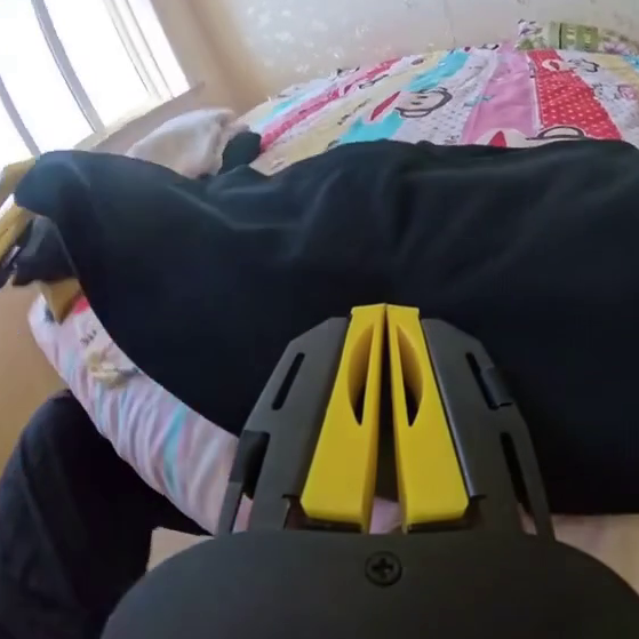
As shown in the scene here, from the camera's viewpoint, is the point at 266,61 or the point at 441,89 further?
the point at 266,61

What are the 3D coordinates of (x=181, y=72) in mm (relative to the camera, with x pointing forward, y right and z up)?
(1587, -942, 1512)

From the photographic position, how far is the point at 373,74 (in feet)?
3.59

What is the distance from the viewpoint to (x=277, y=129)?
856mm

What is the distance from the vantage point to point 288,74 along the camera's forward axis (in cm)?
166.7

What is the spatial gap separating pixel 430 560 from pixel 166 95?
248.5 cm

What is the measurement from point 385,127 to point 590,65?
30.04 inches

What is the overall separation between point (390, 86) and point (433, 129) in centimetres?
47.6

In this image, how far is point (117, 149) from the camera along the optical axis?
146.9 centimetres

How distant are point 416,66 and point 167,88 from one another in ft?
5.36

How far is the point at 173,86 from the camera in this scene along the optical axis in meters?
1.68

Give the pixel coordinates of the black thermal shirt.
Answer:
(429, 277)

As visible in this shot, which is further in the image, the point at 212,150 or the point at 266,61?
the point at 266,61

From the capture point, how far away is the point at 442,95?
0.57 metres

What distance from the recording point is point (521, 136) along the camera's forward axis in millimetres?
333

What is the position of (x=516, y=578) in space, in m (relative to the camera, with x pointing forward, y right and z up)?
(0.036, 0.031, -0.044)

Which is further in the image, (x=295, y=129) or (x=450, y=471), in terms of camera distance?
(x=295, y=129)

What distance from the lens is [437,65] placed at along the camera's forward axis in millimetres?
905
